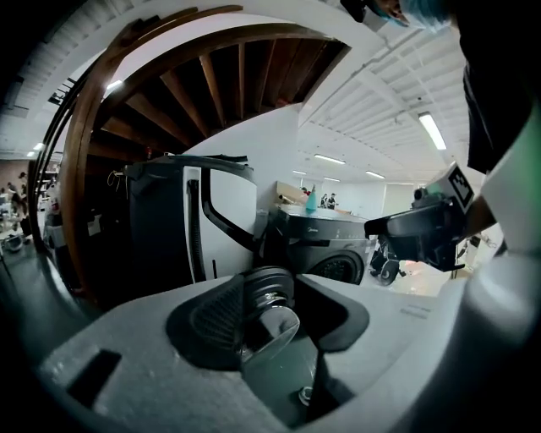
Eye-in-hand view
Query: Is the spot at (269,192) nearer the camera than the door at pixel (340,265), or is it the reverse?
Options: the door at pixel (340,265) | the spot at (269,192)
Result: the door at pixel (340,265)
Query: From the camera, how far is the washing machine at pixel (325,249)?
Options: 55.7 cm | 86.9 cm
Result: 55.7 cm
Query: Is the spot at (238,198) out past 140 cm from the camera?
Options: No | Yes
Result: No
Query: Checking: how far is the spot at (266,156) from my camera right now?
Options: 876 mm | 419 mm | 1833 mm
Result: 1833 mm
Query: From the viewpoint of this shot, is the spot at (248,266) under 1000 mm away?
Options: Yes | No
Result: Yes
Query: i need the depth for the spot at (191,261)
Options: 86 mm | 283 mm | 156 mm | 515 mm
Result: 515 mm
